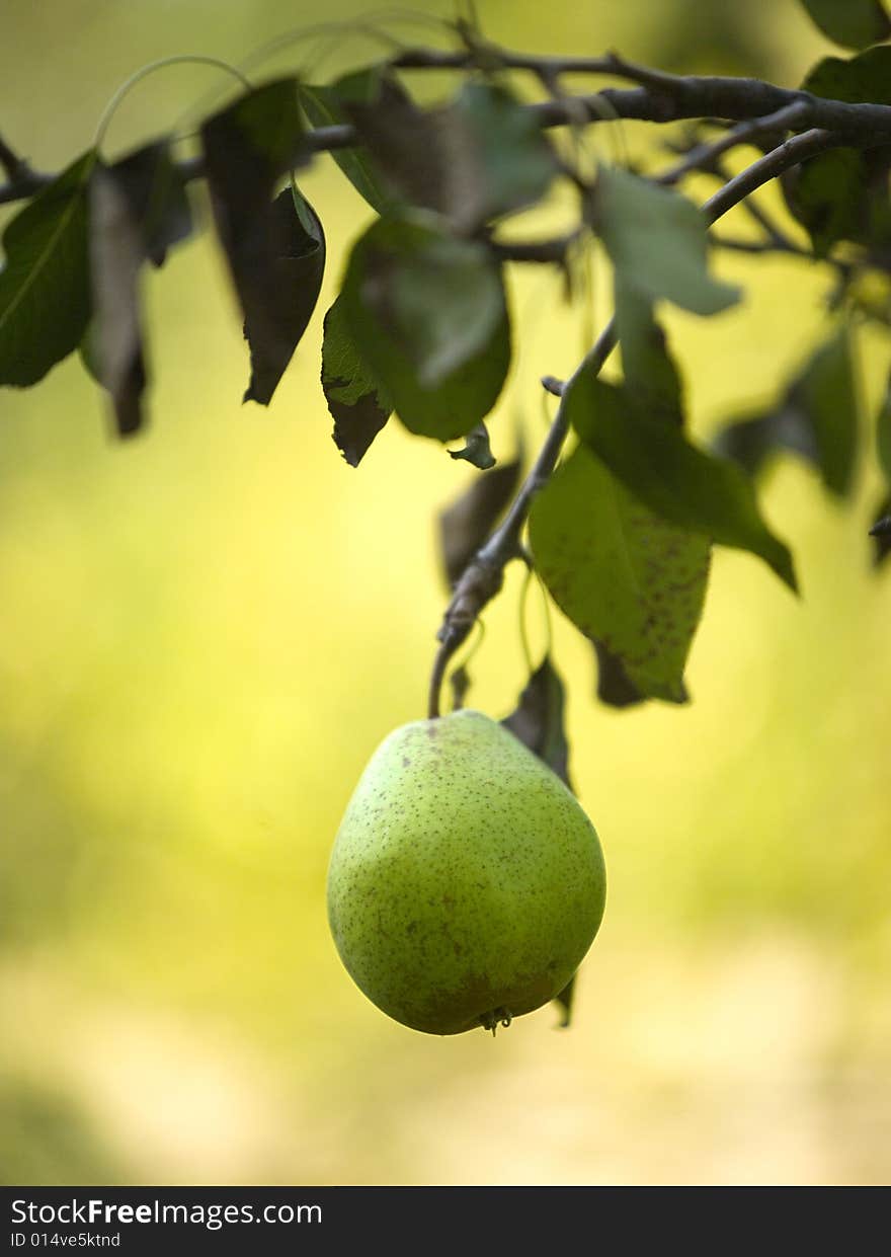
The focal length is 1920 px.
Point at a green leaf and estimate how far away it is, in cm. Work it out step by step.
Location: (118, 261)
Edge pixels: (118, 433), (146, 146)
Span in the image = √((146 − 118)² + (433 − 146)²) = 288 px
Real span ≈ 6.5 cm
Depth = focal length × real span ÷ span in the image = 1920 × 6.5 ÷ 288 = 43.3 cm
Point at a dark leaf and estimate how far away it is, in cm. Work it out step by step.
Location: (264, 227)
Edge pixels: (251, 93), (269, 397)
Span in the image = √((269 − 251)² + (397 − 93)²) = 305 px
Real span ≈ 7.0 cm
Depth = focal length × real span ÷ span in the image = 1920 × 7.0 ÷ 305 = 44.1 cm
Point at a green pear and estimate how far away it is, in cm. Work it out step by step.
Location: (462, 876)
Edge pixels: (459, 713), (464, 1029)
Span in the image = √((464 − 459)² + (1029 − 713)²) = 316 px
Real span ≈ 9.0 cm
Depth = focal length × real span ÷ span in the image = 1920 × 9.0 ÷ 316 = 54.7 cm
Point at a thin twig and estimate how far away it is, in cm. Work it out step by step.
Location: (734, 140)
Edge pixels: (659, 178), (806, 104)
Span in the image = √((806 − 659)² + (178 − 104)²) = 165 px
Real span ≈ 4.4 cm
Depth = focal length × real span ÷ span in the image = 1920 × 4.4 ÷ 165 = 51.2 cm
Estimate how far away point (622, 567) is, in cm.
50.5
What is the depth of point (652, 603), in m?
0.507
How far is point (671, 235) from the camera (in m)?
0.405
